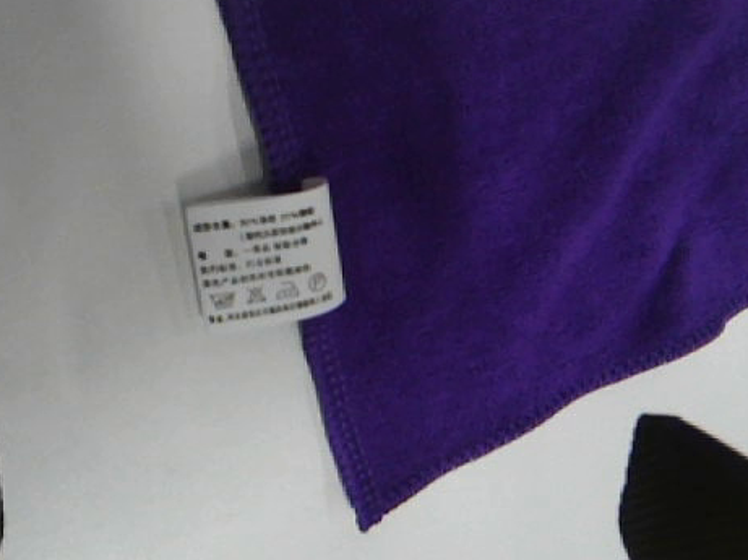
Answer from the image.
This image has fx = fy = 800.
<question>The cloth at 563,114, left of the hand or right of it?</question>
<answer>right</answer>
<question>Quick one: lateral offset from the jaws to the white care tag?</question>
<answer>left 0.9 centimeters</answer>
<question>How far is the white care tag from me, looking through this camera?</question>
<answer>~14.8 centimeters</answer>
